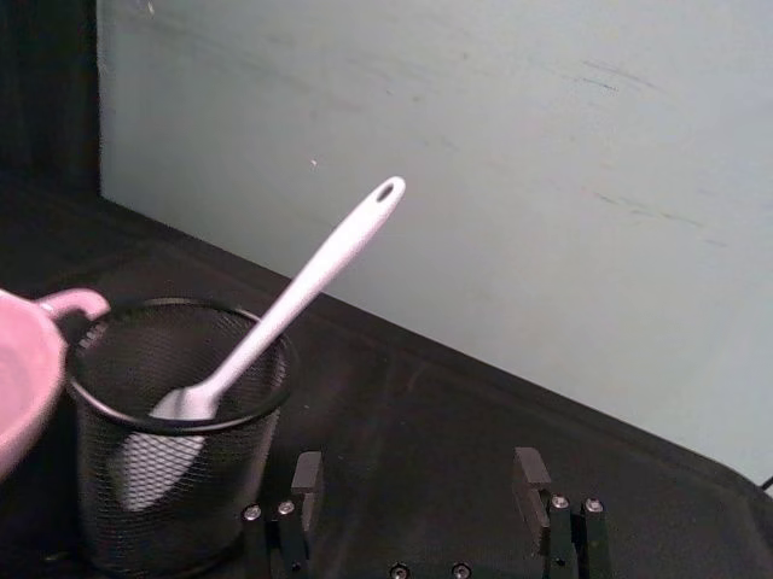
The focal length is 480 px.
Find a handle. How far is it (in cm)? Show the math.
Position in the image: (368, 216)
Endpoints: (210, 383), (404, 181)
Size in the image = √((404 - 210)² + (383 - 181)²) = 280 px
Actual size ≈ 13.3 cm
Depth = focal length × actual size / size in the image = 480 × 13.3 / 280 = 22.8 cm
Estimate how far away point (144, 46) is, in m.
0.77
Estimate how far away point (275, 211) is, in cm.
81.0
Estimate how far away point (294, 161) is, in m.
0.77
